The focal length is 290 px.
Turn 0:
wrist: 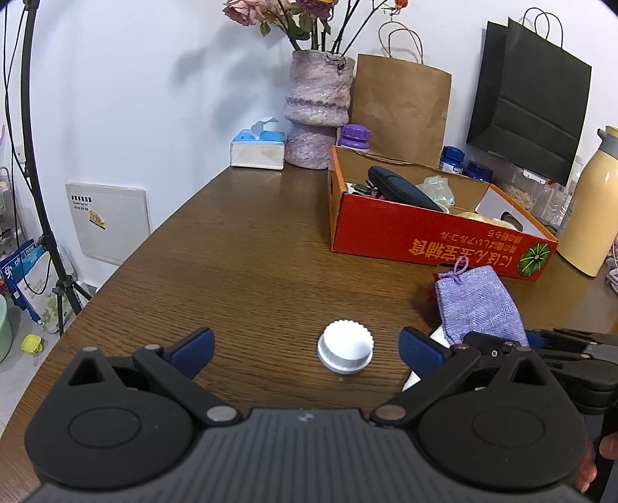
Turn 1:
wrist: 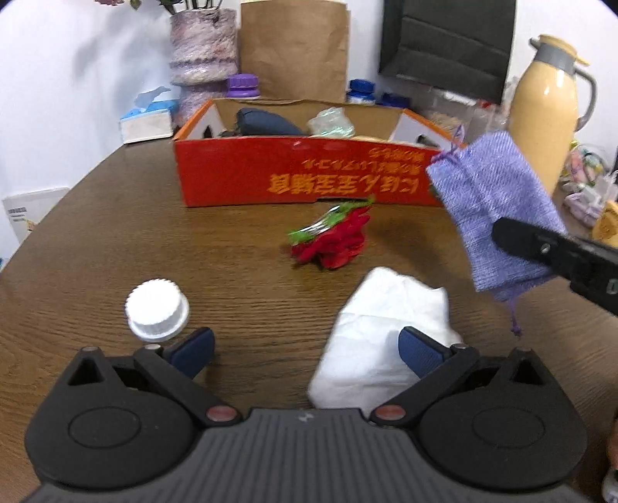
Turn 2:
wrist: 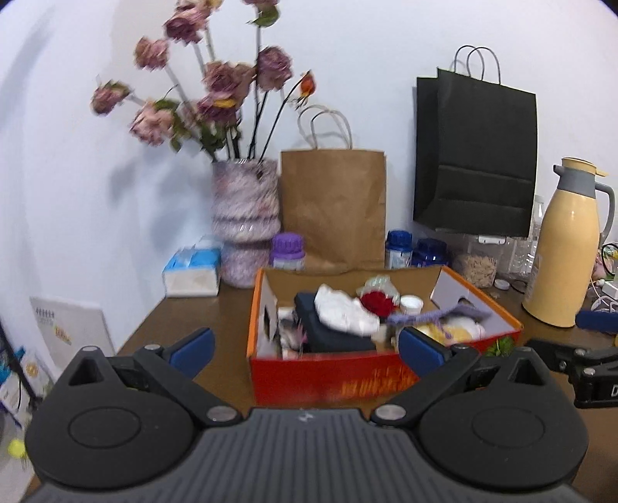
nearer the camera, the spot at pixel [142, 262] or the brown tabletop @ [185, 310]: the brown tabletop @ [185, 310]
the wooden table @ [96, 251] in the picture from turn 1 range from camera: 209 millimeters
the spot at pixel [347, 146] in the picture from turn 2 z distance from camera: 569 millimeters
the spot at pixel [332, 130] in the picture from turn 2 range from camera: 558 millimeters
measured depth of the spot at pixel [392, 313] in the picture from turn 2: 375 millimeters
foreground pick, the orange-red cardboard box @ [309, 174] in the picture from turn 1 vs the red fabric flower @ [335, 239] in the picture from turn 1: the red fabric flower
